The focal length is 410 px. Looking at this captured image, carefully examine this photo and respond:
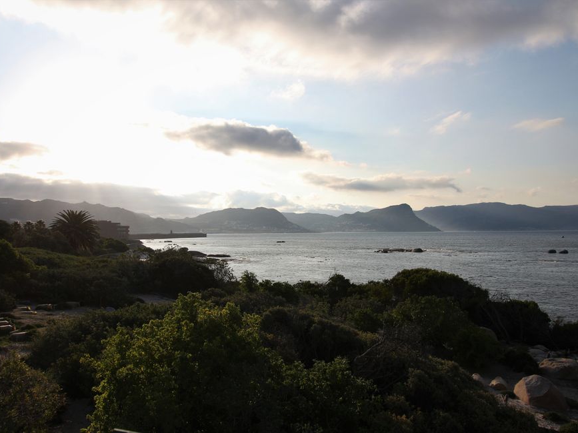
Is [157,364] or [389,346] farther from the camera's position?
[389,346]

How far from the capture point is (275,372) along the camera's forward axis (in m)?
6.76

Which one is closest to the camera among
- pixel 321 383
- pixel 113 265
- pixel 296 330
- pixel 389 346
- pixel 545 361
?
pixel 321 383

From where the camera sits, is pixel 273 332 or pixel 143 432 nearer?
pixel 143 432

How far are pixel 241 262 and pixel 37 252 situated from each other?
37.5m

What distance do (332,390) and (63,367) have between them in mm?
6683

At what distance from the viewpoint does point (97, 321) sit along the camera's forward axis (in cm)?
1241

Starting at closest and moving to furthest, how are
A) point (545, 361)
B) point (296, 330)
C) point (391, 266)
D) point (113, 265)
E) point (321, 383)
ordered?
1. point (321, 383)
2. point (296, 330)
3. point (545, 361)
4. point (113, 265)
5. point (391, 266)

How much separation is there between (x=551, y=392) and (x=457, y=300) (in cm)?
1354

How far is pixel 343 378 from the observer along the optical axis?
7373 millimetres

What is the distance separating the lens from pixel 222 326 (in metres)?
6.31

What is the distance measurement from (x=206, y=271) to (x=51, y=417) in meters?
23.4

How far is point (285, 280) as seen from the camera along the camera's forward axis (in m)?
44.6

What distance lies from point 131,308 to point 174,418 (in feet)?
32.8

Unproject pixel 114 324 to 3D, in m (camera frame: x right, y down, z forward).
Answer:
(-5.48, 3.38, 12.64)

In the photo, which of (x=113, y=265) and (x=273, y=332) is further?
(x=113, y=265)

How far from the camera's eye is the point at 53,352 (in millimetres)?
10711

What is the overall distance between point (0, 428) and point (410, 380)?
7.12 metres

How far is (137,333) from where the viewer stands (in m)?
6.86

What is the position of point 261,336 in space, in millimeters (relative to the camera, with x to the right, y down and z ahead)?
(-682, 2910, 9849)

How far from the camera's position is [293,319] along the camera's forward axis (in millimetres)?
11978

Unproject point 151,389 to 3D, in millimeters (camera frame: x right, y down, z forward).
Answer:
(-1900, 2392, 5586)

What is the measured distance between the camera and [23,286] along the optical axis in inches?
876
